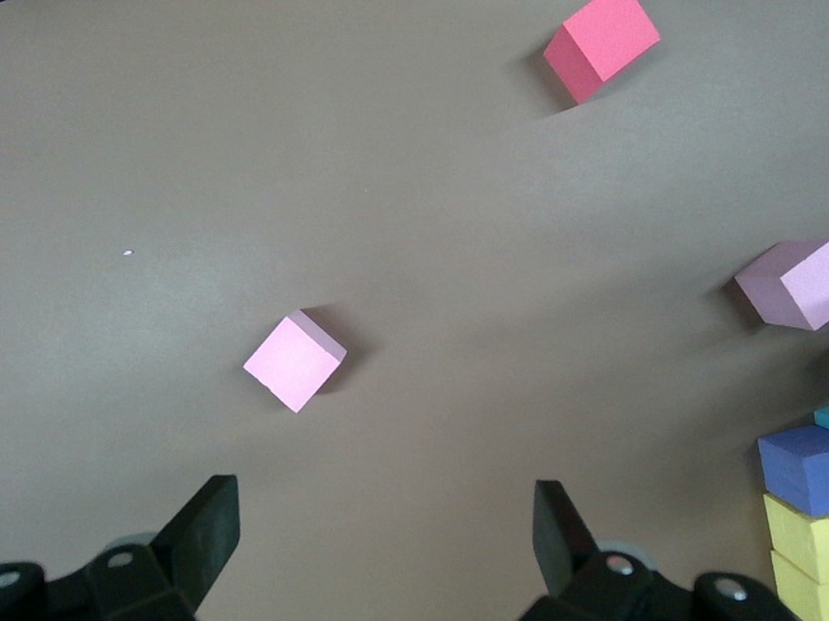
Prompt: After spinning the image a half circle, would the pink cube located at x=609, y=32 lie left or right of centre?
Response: left

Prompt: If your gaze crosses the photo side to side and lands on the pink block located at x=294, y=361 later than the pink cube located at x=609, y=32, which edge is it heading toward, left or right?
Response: left

